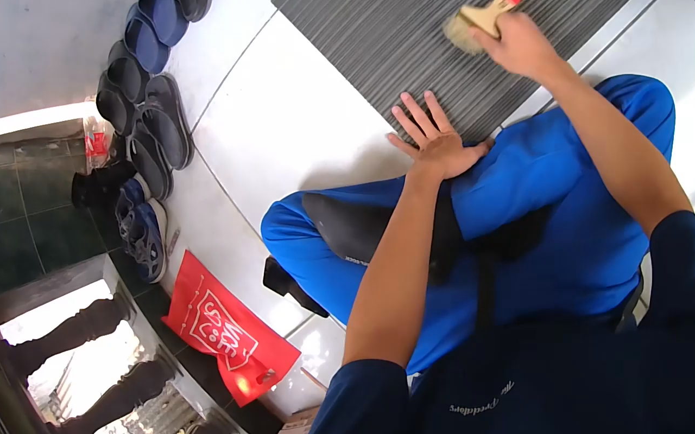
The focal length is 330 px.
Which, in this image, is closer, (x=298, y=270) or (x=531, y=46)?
(x=531, y=46)

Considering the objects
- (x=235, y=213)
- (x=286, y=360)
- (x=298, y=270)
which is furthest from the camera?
(x=286, y=360)

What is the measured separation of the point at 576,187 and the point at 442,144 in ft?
0.669

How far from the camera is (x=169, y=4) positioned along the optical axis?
2.161ft

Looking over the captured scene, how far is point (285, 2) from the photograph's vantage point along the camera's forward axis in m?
0.558

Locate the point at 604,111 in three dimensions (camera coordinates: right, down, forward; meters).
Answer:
(0.292, -0.118, 0.283)

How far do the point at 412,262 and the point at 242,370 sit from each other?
2.329 feet

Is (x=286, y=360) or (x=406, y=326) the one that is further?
(x=286, y=360)

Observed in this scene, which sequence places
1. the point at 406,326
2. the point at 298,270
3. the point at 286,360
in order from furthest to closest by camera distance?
the point at 286,360, the point at 298,270, the point at 406,326

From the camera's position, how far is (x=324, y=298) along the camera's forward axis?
54.8 cm

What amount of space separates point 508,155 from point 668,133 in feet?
0.795

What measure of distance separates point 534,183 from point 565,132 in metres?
0.081

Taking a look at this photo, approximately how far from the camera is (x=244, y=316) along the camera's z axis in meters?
0.803

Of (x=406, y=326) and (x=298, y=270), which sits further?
(x=298, y=270)

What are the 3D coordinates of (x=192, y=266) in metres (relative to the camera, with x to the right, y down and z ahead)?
(-0.435, 0.143, 0.848)

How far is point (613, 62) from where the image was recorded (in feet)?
1.211

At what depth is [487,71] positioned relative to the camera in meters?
0.457

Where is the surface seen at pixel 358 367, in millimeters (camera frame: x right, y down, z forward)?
(4, 146, 301)

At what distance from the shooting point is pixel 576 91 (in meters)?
0.307

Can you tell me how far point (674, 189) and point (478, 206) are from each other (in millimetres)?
259

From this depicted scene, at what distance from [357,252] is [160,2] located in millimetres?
853

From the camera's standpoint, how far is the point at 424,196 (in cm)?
40.0

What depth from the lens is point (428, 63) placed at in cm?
49.1
